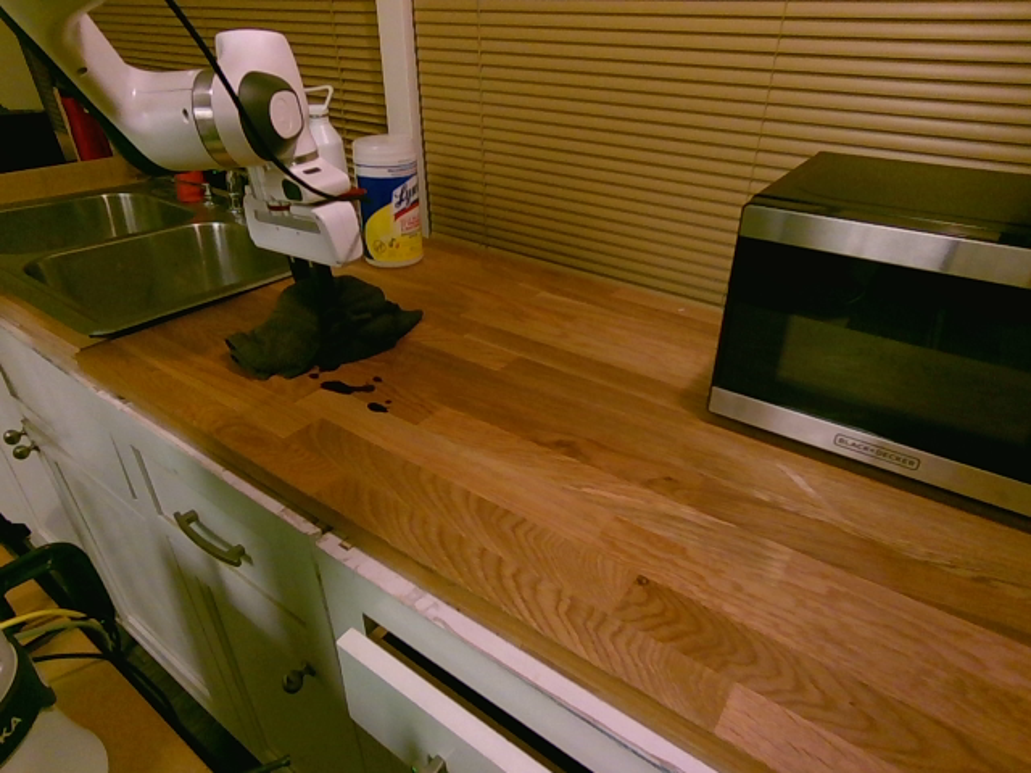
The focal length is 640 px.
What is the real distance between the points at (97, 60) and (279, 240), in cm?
27.8
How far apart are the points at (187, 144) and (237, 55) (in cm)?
10.3
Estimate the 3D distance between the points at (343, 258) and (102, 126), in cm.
25.7
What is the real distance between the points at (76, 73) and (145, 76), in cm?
8.2
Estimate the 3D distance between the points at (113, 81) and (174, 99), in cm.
5.0
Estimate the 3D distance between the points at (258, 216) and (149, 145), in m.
0.196
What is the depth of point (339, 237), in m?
0.733
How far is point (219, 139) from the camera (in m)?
0.622
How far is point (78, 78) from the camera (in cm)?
55.4
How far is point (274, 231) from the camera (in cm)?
80.7
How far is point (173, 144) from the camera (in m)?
0.628
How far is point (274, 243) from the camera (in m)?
0.820
